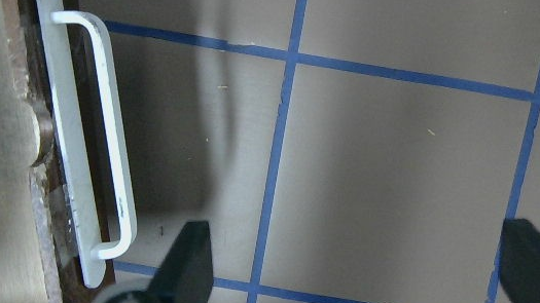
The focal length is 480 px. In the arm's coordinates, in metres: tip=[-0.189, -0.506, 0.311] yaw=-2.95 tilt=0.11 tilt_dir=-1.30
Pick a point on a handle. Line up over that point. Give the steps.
Handle: at (93, 252)
Going straight down, the gripper lands at: (342, 126)
Gap right in the picture ≈ -0.169 m
Gap up in the picture ≈ -0.065 m
Picture right, in the arm's axes = (cos(yaw), sin(yaw)) = (cos(-2.95), sin(-2.95)) = (-0.982, -0.190)
Picture up, in the arm's axes = (-sin(yaw), cos(yaw)) = (0.190, -0.982)
Move = gap right × picture right + gap up × picture up = -0.169 × (-0.982, -0.190) + (-0.065) × (0.190, -0.982) = (0.154, 0.096) m
Goal = tip + move = (-0.189, -0.506) + (0.154, 0.096) = (-0.035, -0.410) m
Distance to move = √(0.154² + 0.096²) = 0.181 m
Lined up to begin with (within 0.02 m)? 0.181 ≥ 0.02, so no
